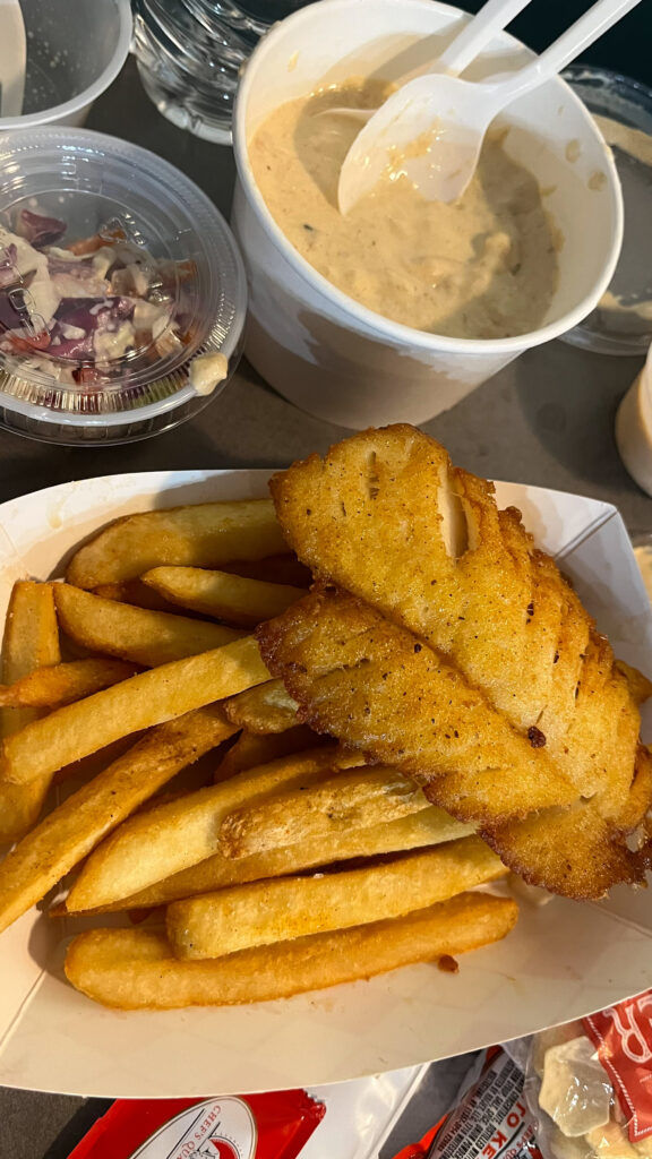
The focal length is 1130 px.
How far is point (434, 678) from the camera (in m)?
0.25
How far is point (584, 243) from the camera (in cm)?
31.2
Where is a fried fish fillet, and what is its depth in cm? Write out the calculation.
Pixel: (466, 593)
Edges: (327, 454), (634, 761)
Size in the image = sqrt((634 - 327)^2 + (761 - 454)^2) = 434 px
Actual size ≈ 9.8 cm
Depth = focal length * actual size / size in the image = 1130 * 9.8 / 434 = 25.5 cm
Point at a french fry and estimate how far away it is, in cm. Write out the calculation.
Pixel: (277, 963)
Edges: (73, 984), (511, 928)
Size in the image = sqrt((511 - 73)^2 + (984 - 928)^2) = 442 px
Actual size ≈ 10.5 cm
Depth = focal length * actual size / size in the image = 1130 * 10.5 / 442 = 26.8 cm
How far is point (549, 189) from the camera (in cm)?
32.6
